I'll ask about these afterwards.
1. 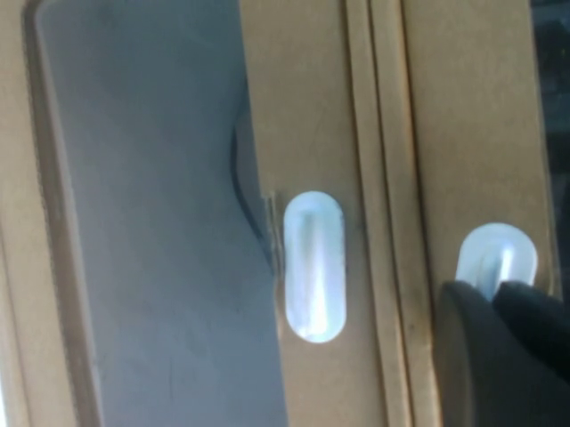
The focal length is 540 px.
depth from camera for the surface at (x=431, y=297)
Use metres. 0.128 m
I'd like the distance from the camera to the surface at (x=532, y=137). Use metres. 0.118 m
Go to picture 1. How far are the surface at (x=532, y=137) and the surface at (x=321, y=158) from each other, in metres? 0.048 m
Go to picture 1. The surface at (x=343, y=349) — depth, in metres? 0.139 m
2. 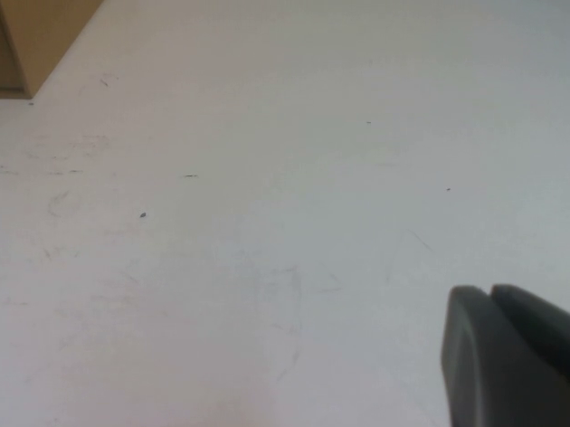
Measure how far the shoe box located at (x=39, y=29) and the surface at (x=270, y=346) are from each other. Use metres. 0.356 m
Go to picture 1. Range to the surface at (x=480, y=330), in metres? 0.075 m
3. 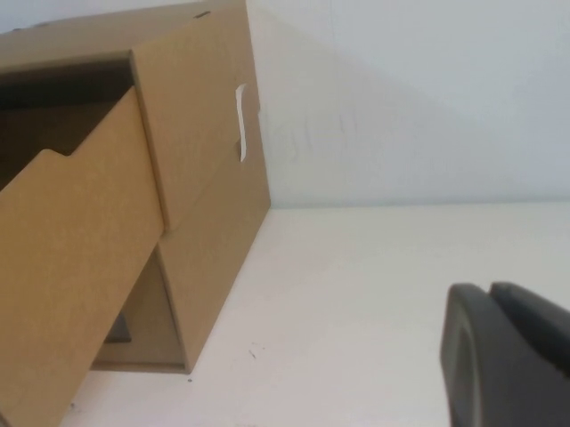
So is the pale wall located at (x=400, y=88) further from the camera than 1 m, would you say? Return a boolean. false
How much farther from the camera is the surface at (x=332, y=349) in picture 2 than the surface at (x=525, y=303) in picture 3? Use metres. 0.163 m
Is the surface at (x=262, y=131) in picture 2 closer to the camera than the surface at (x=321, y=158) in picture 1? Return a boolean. false
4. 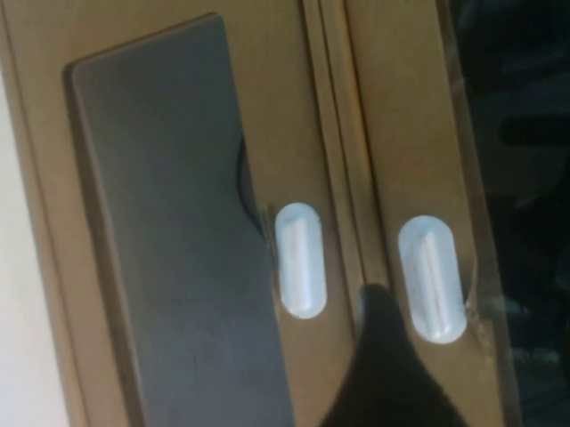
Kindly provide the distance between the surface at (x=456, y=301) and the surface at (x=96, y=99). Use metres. 0.155 m
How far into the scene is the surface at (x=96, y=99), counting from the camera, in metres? 0.217 m
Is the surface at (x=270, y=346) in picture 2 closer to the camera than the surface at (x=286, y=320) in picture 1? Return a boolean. false
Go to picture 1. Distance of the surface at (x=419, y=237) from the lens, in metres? 0.128 m
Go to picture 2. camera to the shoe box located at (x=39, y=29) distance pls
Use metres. 0.460 m
